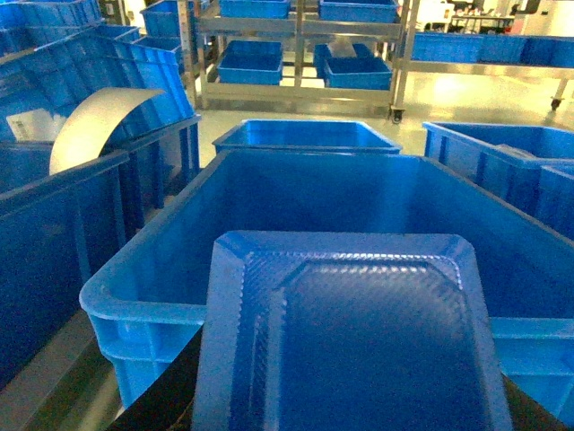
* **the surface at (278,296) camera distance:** 6.6cm.
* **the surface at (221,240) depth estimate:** 7.0cm.
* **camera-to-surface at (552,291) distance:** 28.2cm.
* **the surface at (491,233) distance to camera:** 36.3cm.
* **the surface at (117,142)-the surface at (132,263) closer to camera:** The surface at (132,263).
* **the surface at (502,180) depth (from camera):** 60.7cm.
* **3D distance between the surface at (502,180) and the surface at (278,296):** 65.1cm.
